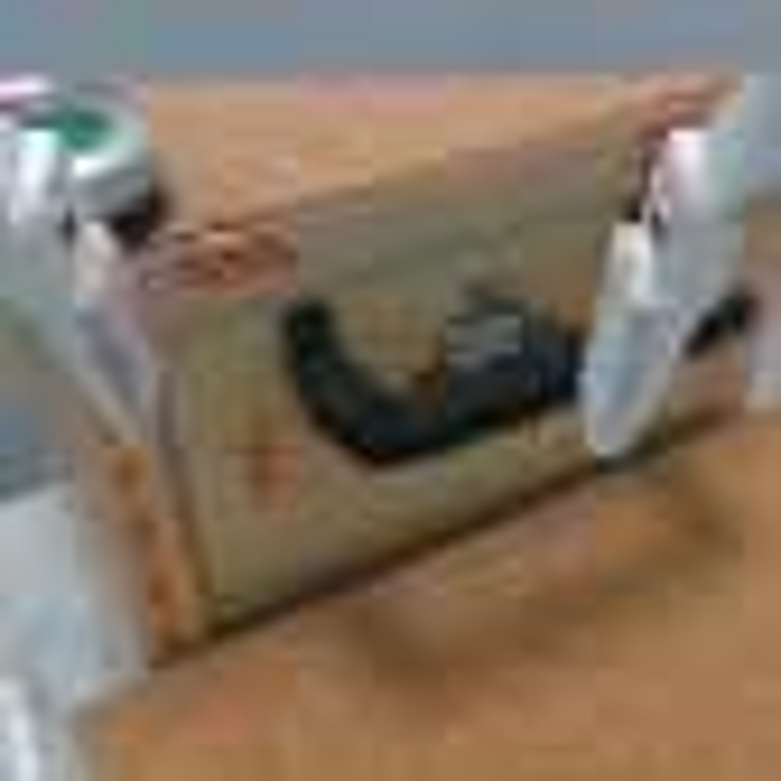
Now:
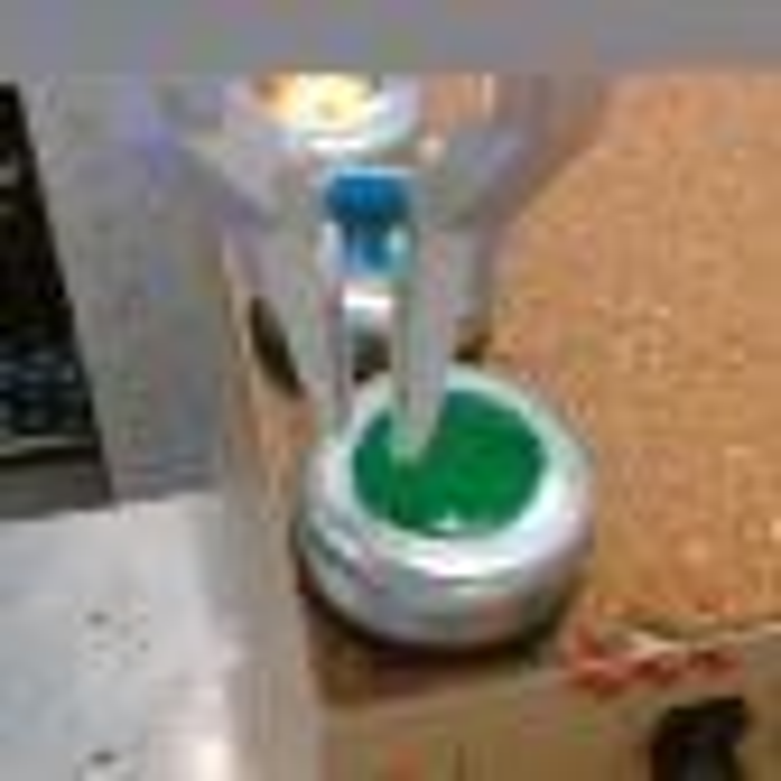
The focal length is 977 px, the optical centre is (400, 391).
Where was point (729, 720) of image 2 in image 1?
[316, 308]
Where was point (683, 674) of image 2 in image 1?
[260, 262]
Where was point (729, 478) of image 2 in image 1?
[276, 161]
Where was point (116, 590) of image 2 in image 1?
out of view
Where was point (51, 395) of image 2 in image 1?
out of view
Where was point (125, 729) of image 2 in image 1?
out of view
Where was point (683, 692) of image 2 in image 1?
[273, 285]
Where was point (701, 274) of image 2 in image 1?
[270, 85]
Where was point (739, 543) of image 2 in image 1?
[278, 184]
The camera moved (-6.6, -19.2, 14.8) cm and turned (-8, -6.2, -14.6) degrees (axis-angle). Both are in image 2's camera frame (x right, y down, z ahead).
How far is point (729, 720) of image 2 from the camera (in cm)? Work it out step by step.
In image 1: (316, 308)
Lens distortion: small
Corrected for the turn = (316, 308) rotated by (8, 6.2, 14.6) degrees = (462, 164)
Parallax in y = 164 - 720 = -556 px
Pixels from centre = 164 - 391 = -227 px
Depth = (focal length · move down - pixels from centre · move ahead) / parallax = (977 · (-19.2) - (-227) · 14.8) / (-556) = (-18758.4 - (-3359.6)) / (-556) = -15398.8 / (-556) = 27.7 cm
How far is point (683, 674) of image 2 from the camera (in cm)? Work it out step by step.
In image 1: (260, 262)
Lens distortion: small
Corrected for the turn = (260, 262) rotated by (8, 6.2, 14.6) degrees = (418, 104)
Parallax in y = 104 - 674 = -570 px
Pixels from centre = 104 - 391 = -287 px
Depth = (focal length · move down - pixels from centre · move ahead) / parallax = (977 · (-19.2) - (-287) · 14.8) / (-570) = (-18758.4 - (-4247.6)) / (-570) = -14510.8 / (-570) = 25.5 cm
